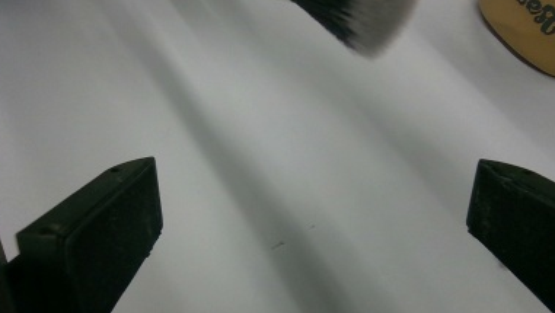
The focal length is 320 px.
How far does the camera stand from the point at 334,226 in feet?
0.517

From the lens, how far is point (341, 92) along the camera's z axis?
18.0cm

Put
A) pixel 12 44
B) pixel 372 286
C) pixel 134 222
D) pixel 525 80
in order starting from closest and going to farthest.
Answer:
pixel 134 222
pixel 372 286
pixel 525 80
pixel 12 44

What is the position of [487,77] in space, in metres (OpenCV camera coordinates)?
(0.120, -0.045, 0.175)

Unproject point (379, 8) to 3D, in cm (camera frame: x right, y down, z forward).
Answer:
(2.2, -3.2, 6.7)

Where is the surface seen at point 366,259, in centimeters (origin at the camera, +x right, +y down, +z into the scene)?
(4.3, 4.9, 15.1)

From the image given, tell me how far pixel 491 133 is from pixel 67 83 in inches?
9.79

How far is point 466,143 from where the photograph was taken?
0.164 meters

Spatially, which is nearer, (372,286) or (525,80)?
(372,286)

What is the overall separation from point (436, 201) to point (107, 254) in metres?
0.146

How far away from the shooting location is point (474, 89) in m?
0.173

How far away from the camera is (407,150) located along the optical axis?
0.166 m

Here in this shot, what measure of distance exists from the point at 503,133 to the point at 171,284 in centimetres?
18.8

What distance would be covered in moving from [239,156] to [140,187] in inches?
3.76

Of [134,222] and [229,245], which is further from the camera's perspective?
[229,245]

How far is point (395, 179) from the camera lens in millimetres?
162

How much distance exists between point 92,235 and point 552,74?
223 mm

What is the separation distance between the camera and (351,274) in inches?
5.90

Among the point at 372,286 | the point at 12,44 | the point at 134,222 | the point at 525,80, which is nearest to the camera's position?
the point at 134,222

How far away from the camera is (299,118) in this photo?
177mm

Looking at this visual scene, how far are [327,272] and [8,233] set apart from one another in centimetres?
16.7

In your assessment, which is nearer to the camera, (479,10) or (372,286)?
(372,286)

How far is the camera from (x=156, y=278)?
157 millimetres
